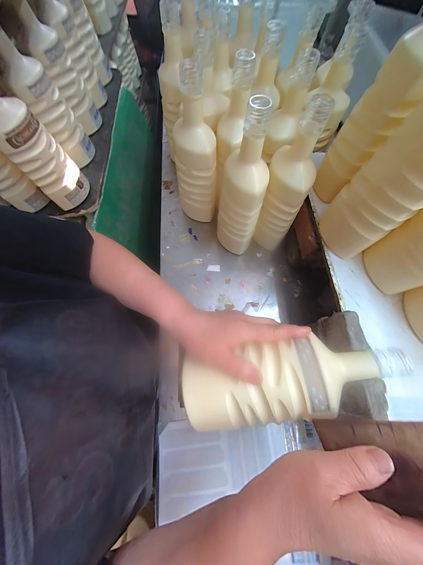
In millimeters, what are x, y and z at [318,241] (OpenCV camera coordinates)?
(181, -70, 330)

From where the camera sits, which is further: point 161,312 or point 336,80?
point 336,80

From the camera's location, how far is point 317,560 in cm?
27.5

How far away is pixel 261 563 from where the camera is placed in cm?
15.6

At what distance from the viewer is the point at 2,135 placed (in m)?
0.31

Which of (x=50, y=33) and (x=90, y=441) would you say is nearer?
(x=90, y=441)

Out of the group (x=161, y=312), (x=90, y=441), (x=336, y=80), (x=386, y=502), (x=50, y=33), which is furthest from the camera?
(x=50, y=33)

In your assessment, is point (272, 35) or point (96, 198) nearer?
point (272, 35)

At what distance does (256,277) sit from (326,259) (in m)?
0.15

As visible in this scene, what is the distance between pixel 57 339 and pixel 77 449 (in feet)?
0.33

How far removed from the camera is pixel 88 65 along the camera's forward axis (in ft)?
1.62

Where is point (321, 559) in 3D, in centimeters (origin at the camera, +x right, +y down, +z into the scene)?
(15.7, 39.5, 27.7)

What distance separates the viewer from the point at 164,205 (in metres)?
0.48

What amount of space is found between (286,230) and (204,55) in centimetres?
29.6

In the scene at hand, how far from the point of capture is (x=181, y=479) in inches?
11.93

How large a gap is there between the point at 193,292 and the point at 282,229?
0.22 m

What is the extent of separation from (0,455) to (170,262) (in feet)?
1.14

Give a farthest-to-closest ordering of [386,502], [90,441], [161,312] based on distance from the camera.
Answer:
[161,312], [90,441], [386,502]

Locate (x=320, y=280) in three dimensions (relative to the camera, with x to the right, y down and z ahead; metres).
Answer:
(0.232, -0.004, 0.416)

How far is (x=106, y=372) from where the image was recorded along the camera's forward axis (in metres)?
0.22

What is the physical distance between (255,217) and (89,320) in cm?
29.4

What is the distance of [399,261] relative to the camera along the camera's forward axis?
0.25 metres

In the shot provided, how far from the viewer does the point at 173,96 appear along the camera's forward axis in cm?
37.7
